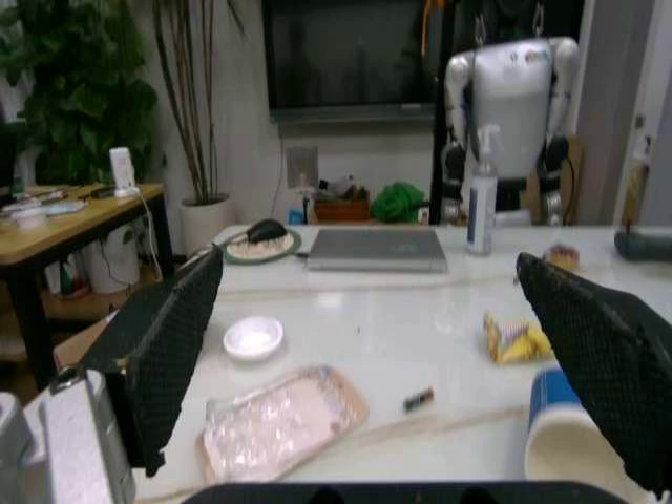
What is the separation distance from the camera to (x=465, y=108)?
1018 millimetres

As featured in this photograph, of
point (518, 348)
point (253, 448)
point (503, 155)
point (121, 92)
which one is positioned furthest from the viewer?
point (121, 92)

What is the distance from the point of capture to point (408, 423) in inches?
16.11

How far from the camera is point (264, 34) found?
2.375 metres

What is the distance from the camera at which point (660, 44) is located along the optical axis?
1403 millimetres

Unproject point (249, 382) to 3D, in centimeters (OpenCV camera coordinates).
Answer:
(-11.6, 13.5, 47.7)

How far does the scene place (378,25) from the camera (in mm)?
2252

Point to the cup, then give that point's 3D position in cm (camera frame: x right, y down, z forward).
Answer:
(571, 439), at (21.9, 12.7, 30.7)

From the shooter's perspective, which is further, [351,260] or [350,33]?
[350,33]

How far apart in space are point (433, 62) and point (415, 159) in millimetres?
510

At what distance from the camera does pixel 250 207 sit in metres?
2.818

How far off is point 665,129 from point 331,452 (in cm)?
172.2

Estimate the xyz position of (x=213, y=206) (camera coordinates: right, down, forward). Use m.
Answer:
(-0.837, -0.254, 2.402)

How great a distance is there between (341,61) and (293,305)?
78.99 inches

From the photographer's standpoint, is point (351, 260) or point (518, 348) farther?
point (351, 260)

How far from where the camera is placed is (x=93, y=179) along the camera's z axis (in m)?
2.255

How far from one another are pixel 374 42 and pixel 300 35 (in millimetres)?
508

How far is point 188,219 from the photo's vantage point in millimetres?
2394
